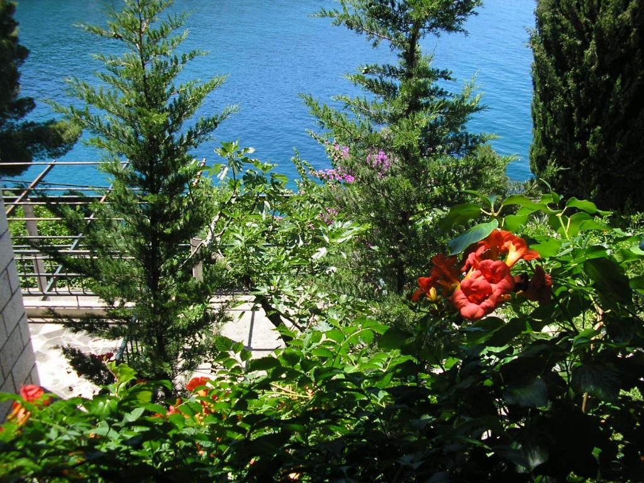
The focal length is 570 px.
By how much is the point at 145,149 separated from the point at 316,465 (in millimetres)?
1996

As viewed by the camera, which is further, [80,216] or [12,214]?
[12,214]

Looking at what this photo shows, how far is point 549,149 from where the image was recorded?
244 inches

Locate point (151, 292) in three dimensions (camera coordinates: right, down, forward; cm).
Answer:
(-78, 23, 262)

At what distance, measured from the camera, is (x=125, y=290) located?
8.42ft

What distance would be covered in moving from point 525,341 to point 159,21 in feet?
7.30

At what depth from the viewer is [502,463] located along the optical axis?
81 centimetres

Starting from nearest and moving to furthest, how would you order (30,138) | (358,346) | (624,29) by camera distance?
(358,346), (624,29), (30,138)

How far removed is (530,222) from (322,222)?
240 centimetres

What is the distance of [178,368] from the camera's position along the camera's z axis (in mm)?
2654

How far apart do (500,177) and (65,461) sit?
226 cm

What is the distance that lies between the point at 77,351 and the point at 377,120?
1.73 meters

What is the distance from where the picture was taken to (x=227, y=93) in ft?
57.0

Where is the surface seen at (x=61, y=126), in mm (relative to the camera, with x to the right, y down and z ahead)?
(-5711, -2520, 12617)

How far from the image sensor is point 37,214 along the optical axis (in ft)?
32.1

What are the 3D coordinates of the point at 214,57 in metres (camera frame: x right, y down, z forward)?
(-3.66, -6.24, 19.50)

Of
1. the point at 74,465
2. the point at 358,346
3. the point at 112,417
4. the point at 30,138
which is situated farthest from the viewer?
the point at 30,138

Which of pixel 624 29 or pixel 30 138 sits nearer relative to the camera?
pixel 624 29

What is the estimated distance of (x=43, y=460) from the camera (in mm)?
727

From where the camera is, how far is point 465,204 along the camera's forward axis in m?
0.91

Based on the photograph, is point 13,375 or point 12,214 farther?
point 12,214

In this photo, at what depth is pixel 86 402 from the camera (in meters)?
0.94

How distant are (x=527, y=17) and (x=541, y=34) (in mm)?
21751
